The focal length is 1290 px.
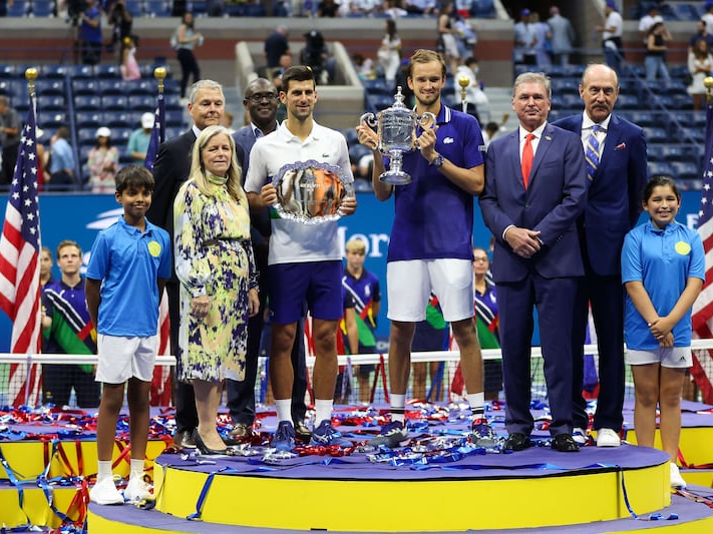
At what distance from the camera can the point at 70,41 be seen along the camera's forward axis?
2629 centimetres

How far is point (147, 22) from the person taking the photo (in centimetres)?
2674

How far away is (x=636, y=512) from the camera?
289 inches

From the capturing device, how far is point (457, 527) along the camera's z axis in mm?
6935

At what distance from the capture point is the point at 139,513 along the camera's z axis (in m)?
7.60

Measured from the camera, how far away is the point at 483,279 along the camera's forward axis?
43.5ft

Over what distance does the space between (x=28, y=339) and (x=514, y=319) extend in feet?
20.7

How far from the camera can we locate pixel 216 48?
26834 mm

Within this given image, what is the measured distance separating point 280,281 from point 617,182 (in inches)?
90.0

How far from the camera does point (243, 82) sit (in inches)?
984

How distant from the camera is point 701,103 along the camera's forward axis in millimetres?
25030

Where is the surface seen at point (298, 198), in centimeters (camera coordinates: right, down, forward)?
(-36, -42, 792)

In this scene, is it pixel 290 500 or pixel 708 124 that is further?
pixel 708 124

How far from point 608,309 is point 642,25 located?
20.3 metres

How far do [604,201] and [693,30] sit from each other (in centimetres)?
2157

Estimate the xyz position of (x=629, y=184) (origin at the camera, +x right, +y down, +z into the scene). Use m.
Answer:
(1.81, -0.55, 8.51)

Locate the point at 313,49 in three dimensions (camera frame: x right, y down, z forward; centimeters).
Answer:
(-79, -400, 2367)

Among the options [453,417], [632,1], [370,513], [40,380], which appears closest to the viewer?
[370,513]

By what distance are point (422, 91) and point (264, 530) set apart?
2881 millimetres

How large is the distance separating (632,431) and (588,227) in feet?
6.43

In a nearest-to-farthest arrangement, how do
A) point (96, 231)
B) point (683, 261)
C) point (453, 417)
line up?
point (683, 261) < point (453, 417) < point (96, 231)

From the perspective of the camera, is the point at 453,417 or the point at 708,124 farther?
the point at 708,124

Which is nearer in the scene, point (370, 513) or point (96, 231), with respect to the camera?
point (370, 513)
